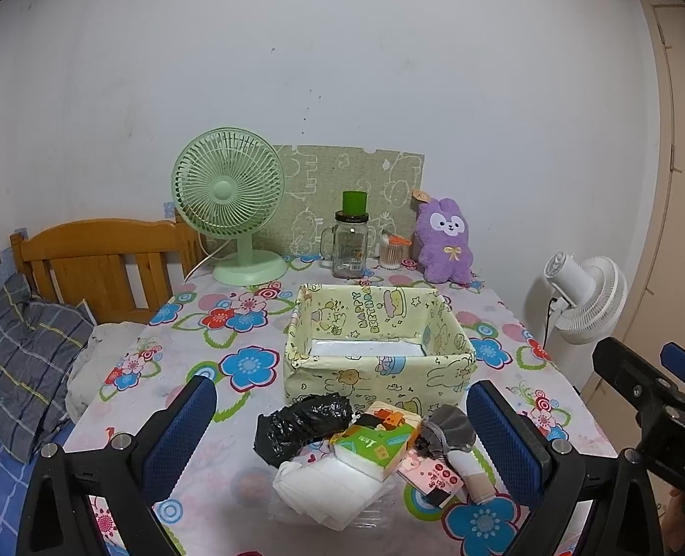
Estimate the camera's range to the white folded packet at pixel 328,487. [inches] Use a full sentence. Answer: The range from the camera to the white folded packet at pixel 328,487 is 7.7 in.
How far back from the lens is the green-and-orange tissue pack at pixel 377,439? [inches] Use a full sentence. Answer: From the lens, the green-and-orange tissue pack at pixel 377,439 is about 9.2 in away.
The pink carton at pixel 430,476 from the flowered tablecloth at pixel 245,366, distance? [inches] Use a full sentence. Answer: The distance of the pink carton at pixel 430,476 from the flowered tablecloth at pixel 245,366 is about 10.9 in.
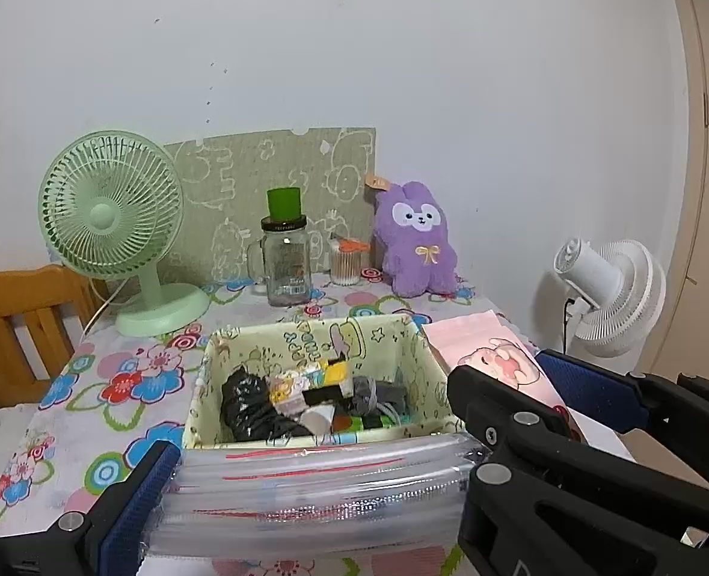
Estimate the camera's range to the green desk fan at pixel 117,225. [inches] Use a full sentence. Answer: The range from the camera to the green desk fan at pixel 117,225 is 15.8 in.
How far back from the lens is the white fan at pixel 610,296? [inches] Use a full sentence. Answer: From the lens, the white fan at pixel 610,296 is about 26.9 in away.
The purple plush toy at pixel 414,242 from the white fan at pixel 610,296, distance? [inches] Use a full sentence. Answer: The distance of the purple plush toy at pixel 414,242 from the white fan at pixel 610,296 is about 18.9 in.
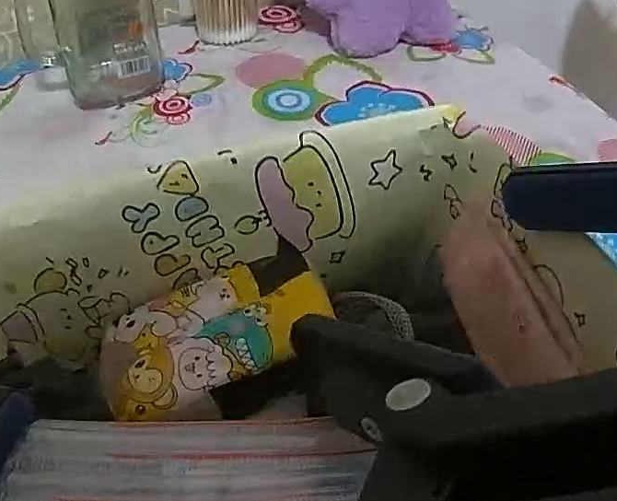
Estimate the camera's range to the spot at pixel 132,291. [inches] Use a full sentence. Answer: The range from the camera to the spot at pixel 132,291 is 7.4 in.
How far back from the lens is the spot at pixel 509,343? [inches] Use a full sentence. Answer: From the lens, the spot at pixel 509,343 is about 6.6 in away.
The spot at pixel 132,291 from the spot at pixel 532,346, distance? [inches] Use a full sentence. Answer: The distance of the spot at pixel 132,291 from the spot at pixel 532,346 is about 5.2 in.
